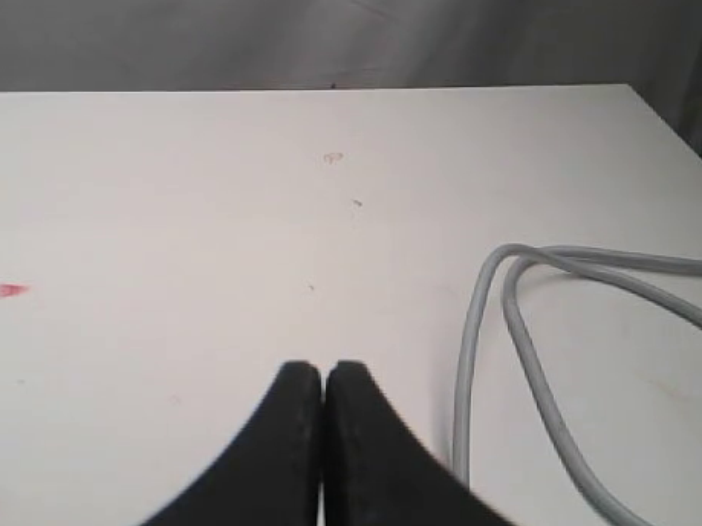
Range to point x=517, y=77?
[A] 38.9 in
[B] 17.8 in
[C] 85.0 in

A

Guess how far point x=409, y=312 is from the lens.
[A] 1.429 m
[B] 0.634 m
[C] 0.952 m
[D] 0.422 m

D

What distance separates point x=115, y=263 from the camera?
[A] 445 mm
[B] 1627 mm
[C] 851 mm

A

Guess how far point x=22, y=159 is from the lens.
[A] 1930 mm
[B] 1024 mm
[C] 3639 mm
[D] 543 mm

D

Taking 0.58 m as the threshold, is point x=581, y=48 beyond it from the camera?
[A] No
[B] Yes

B

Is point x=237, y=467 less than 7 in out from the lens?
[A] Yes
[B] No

A

